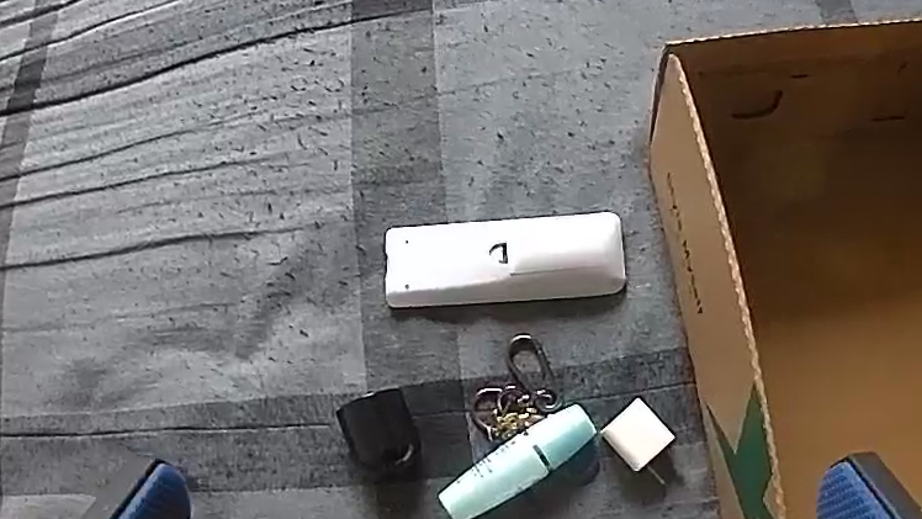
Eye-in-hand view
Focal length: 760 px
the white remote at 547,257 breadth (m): 0.044
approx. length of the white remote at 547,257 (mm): 134
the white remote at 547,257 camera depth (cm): 41.7
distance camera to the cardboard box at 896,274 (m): 0.411
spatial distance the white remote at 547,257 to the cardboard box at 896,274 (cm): 21.2
